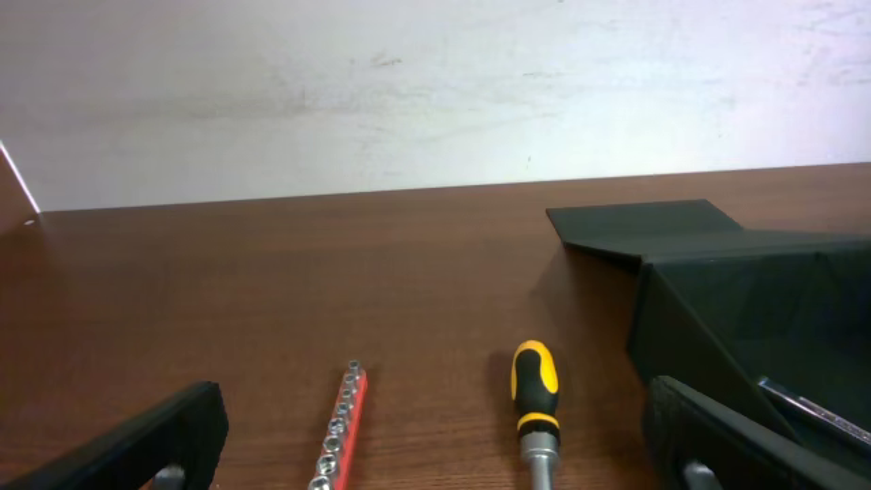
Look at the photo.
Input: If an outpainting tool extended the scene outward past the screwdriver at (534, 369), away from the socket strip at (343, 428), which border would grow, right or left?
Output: right
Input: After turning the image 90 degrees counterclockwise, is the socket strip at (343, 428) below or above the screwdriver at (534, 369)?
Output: below
